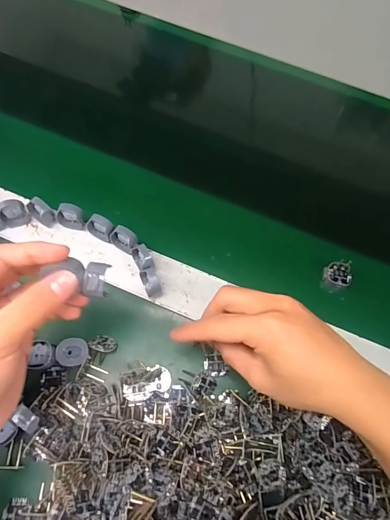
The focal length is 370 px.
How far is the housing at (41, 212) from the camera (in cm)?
37.9
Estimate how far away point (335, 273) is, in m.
0.379
